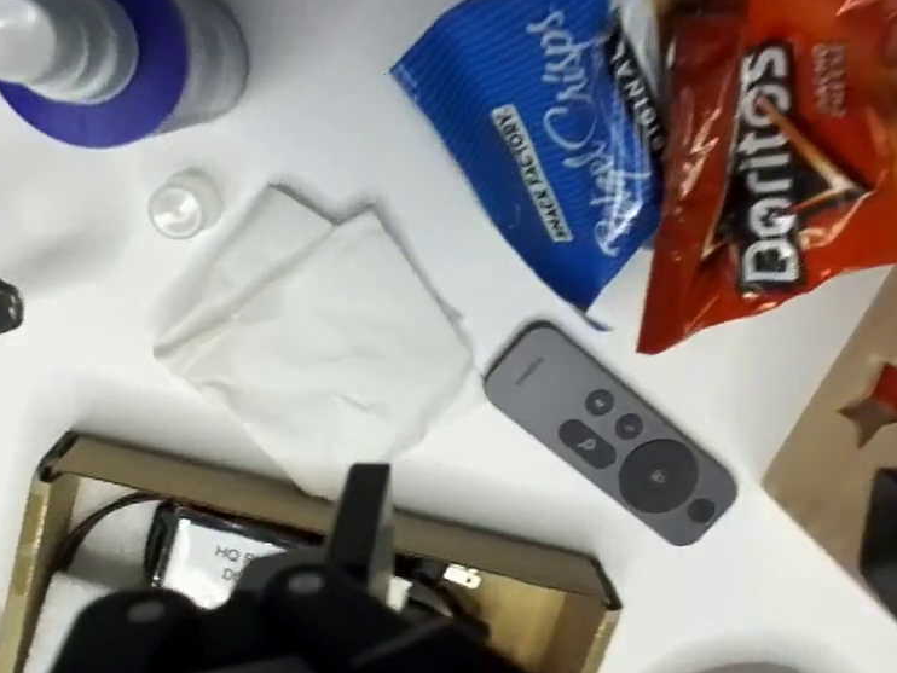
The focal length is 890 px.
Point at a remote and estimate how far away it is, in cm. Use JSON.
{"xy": [611, 430], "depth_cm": 42.3}
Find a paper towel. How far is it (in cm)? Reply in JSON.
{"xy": [333, 332], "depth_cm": 39.8}
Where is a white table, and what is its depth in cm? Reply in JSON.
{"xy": [42, 395], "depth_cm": 39.9}
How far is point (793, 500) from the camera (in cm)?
41.2
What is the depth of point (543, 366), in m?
0.408
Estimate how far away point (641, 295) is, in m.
0.408
